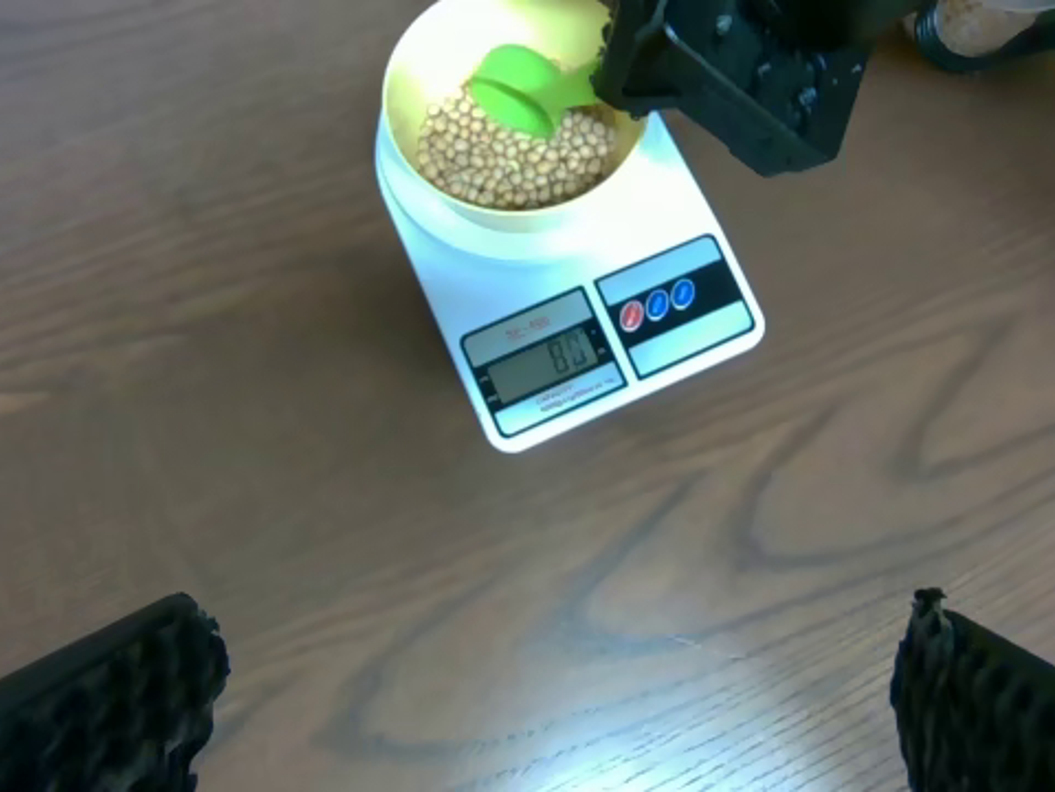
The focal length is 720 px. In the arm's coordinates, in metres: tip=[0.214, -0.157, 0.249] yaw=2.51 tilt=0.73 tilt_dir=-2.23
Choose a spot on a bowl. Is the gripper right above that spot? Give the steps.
Bowl: at (557, 40)
Spot straight below the gripper: (550, 610)
Gap right in the picture ≈ -0.002 m
Gap up in the picture ≈ 0.266 m
Picture right, in the arm's axes = (cos(yaw), sin(yaw)) = (cos(2.51), sin(2.51)) = (-0.807, 0.590)
Picture up, in the arm's axes = (-sin(yaw), cos(yaw)) = (-0.590, -0.807)
Move = gap right × picture right + gap up × picture up = -0.002 × (-0.807, 0.590) + 0.266 × (-0.590, -0.807) = (-0.155, -0.216) m
Goal = tip + move = (0.214, -0.157) + (-0.155, -0.216) = (0.059, -0.373) m
Length of the move = √((-0.155)² + (-0.216)²) = 0.266 m
Lined up (within 0.02 m)? 0.266 ≥ 0.02, so no
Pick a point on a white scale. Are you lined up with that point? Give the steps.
White scale: at (592, 306)
Spot straight below the gripper: (550, 610)
Gap right in the picture ≈ 0.018 m
Gap up in the picture ≈ 0.146 m
Picture right, in the arm's axes = (cos(yaw), sin(yaw)) = (cos(2.51), sin(2.51)) = (-0.807, 0.590)
Picture up, in the arm's axes = (-sin(yaw), cos(yaw)) = (-0.590, -0.807)
Move = gap right × picture right + gap up × picture up = 0.018 × (-0.807, 0.590) + 0.146 × (-0.590, -0.807) = (-0.101, -0.107) m
Goal = tip + move = (0.214, -0.157) + (-0.101, -0.107) = (0.113, -0.264) m
Length of the move = √((-0.101)² + (-0.107)²) = 0.147 m
Lined up (within 0.02 m)? 0.147 ≥ 0.02, so no
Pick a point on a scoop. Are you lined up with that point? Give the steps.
Scoop: at (524, 91)
Spot straight below the gripper: (550, 610)
Gap right in the picture ≈ -0.015 m
Gap up in the picture ≈ 0.217 m
Picture right, in the arm's axes = (cos(yaw), sin(yaw)) = (cos(2.51), sin(2.51)) = (-0.807, 0.590)
Picture up, in the arm's axes = (-sin(yaw), cos(yaw)) = (-0.590, -0.807)
Move = gap right × picture right + gap up × picture up = -0.015 × (-0.807, 0.590) + 0.217 × (-0.590, -0.807) = (-0.116, -0.184) m
Goal = tip + move = (0.214, -0.157) + (-0.116, -0.184) = (0.098, -0.341) m
Length of the move = √((-0.116)² + (-0.184)²) = 0.218 m
Lined up (within 0.02 m)? 0.218 ≥ 0.02, so no
